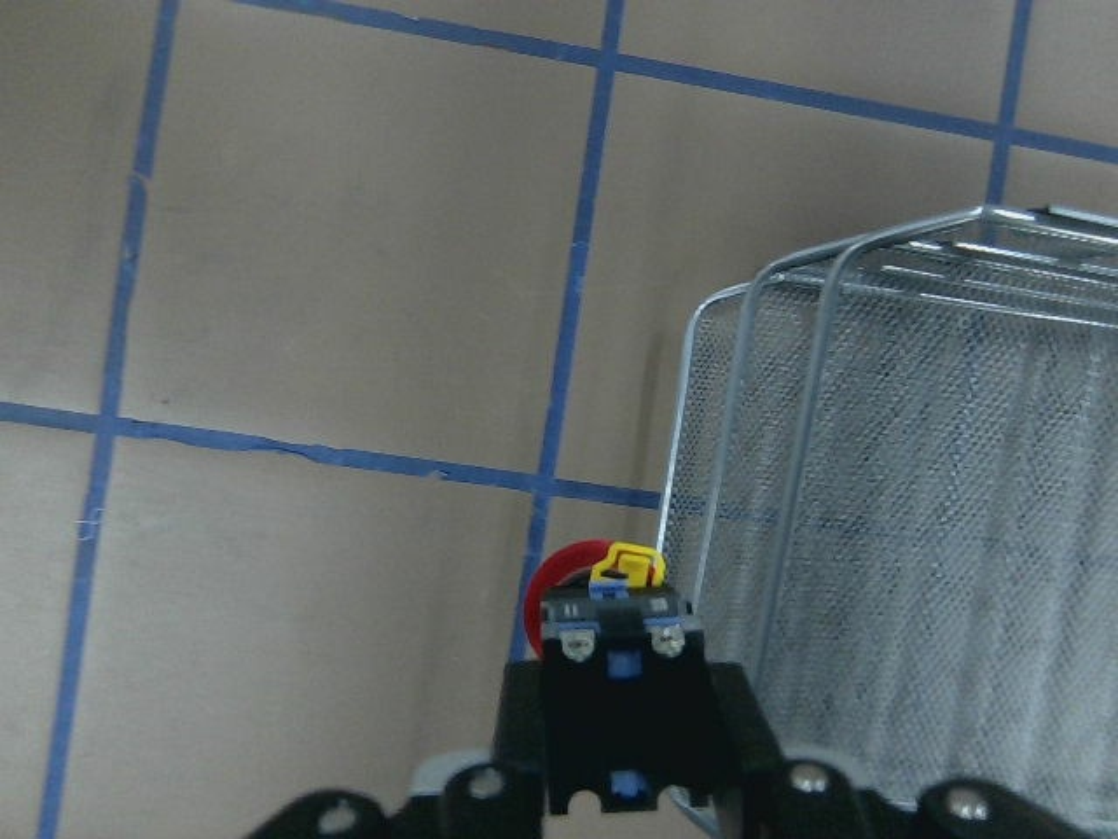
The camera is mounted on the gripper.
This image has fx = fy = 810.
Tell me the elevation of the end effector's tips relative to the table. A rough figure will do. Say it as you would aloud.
Thirty centimetres
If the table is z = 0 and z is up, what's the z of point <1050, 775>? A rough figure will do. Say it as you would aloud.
Two centimetres
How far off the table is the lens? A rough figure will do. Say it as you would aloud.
Forty-five centimetres
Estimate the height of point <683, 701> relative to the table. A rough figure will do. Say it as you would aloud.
Thirty-one centimetres
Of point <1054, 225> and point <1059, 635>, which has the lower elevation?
Point <1059, 635>
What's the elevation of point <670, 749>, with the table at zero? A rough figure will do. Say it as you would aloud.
Thirty-one centimetres
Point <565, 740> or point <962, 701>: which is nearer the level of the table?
Point <962, 701>
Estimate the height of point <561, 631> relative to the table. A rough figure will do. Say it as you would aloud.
Thirty-one centimetres
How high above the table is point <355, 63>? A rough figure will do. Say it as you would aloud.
Zero centimetres
